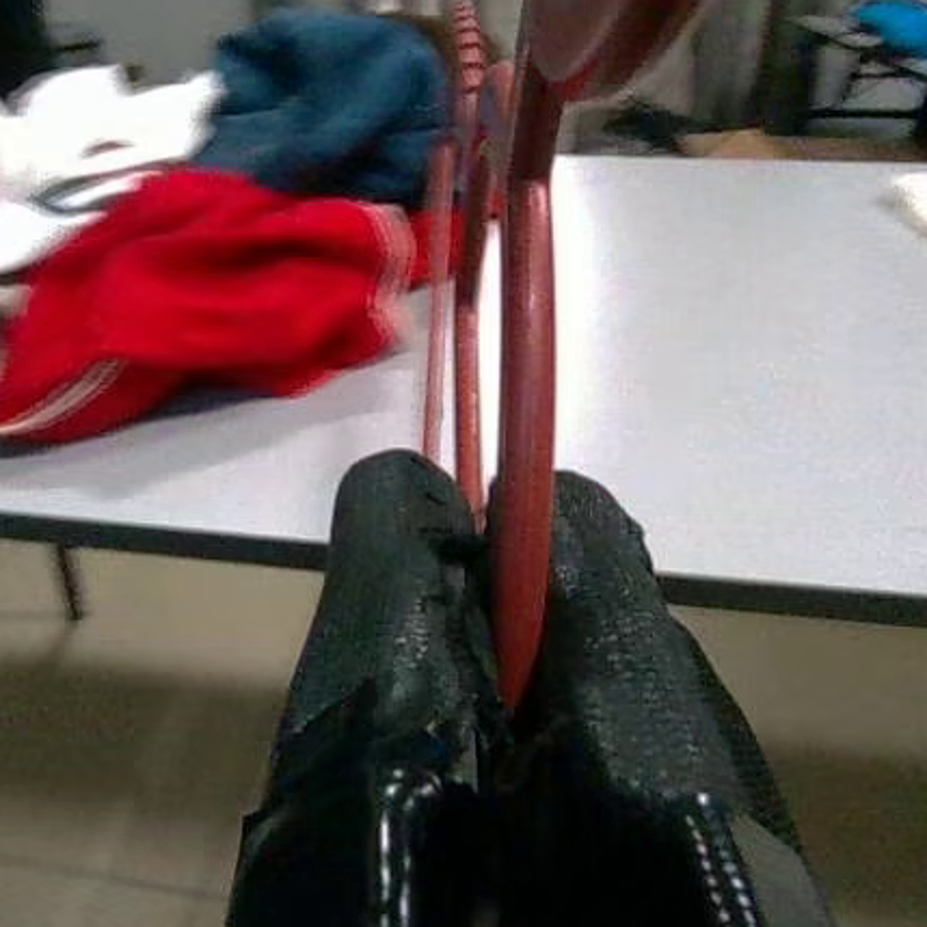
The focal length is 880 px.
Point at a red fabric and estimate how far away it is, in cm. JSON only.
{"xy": [225, 279], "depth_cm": 41.4}
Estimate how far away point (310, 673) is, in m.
0.064
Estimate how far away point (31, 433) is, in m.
0.365
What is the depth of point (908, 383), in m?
0.434
